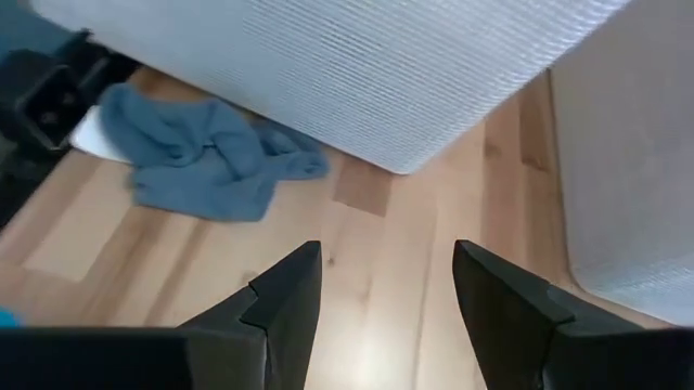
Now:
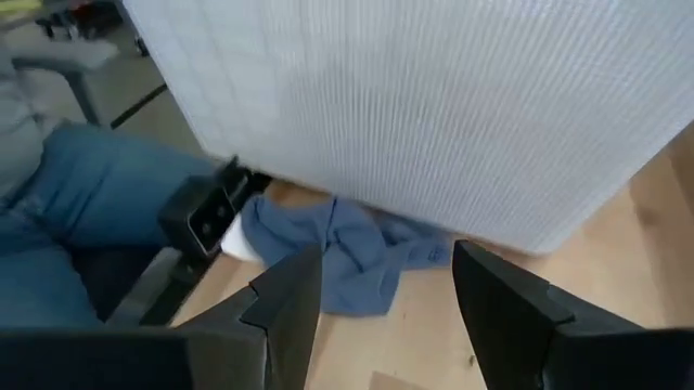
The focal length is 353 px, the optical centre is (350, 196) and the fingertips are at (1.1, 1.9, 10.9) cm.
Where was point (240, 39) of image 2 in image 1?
out of view
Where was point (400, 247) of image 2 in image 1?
[280, 158]
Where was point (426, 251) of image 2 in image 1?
[304, 164]
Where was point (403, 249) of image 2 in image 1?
[283, 160]
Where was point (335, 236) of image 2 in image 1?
[212, 141]
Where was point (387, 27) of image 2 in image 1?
out of view
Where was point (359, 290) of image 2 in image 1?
[234, 198]
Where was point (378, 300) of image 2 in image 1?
[253, 208]
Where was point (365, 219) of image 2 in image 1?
[245, 127]
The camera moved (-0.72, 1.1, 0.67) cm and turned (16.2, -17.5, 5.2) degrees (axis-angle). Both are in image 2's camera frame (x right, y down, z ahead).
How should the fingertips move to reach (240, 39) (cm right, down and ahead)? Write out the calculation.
Match in image 1: out of view, so can't triangulate
Depth by eye ≈ 21.2 cm
Right of the camera = (x - centre x) · depth / focal length = (240 - 350) · 21.2 / 353 = -6.6 cm
Down from the camera = (y - centre y) · depth / focal length = (39 - 196) · 21.2 / 353 = -9.4 cm
Offset = (right, down, depth) - fingertips = (-6.6, -9.4, 21.2) - (1.1, 1.9, 10.9) = (-7.7, -11.3, 10.3) cm
If I closed now, would that point be between the fingertips? no
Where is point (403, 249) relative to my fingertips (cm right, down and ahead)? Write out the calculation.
Match in image 1: (283, 160)
Lens distortion: small
Corrected for the turn = (283, 160) rotated by (-16.2, 17.5, -5.2) degrees = (394, 262)
Disparity in y = 262 - 249 = 13 px
Pixels from centre = 262 - 196 = 66 px
Depth = (focal length · move down - pixels from centre · move ahead) / disparity = (353 · 1.1 - 66 · 0.67) / 13 = (388.3 - 44.22) / 13 = 344.08 / 13 = 26.5 cm
Right of the camera = (x - centre x) · depth / focal length = (403 - 350) · 26.5 / 353 = 4.0 cm
Down from the camera = (y - centre y) · depth / focal length = (249 - 196) · 26.5 / 353 = 4.0 cm
Offset = (right, down, depth) - fingertips = (4.0, 4.0, 26.5) - (1.1, 1.9, 10.9) = (2.9, 2.1, 15.6) cm
If I closed now, would that point be between the fingertips? no
